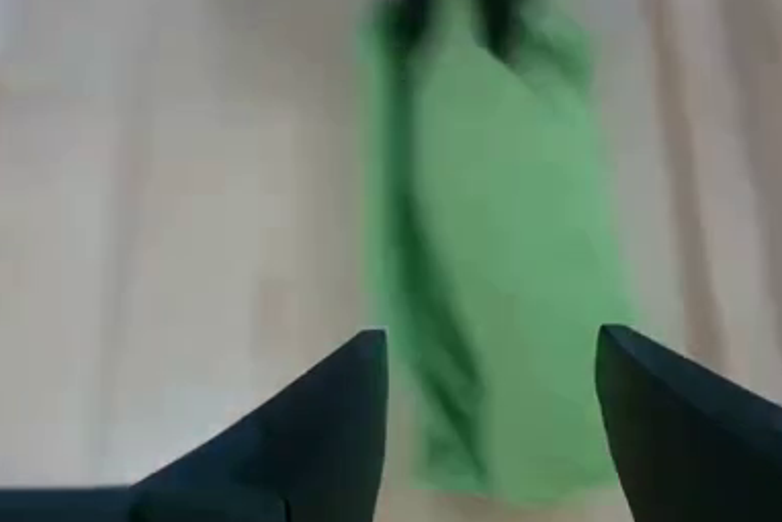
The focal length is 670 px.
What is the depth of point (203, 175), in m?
0.20
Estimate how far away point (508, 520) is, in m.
0.18
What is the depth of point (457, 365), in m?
0.19
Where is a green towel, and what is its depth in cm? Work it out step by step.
Pixel: (496, 269)
Opposite edges: (368, 252), (608, 212)
Apparent span = sqrt((608 - 368)**2 + (252 - 212)**2) = 243 px
Real span ~ 7.4 cm
Distance from the camera = focal length * real span / apparent span = 670 * 7.4 / 243 = 20.4 cm
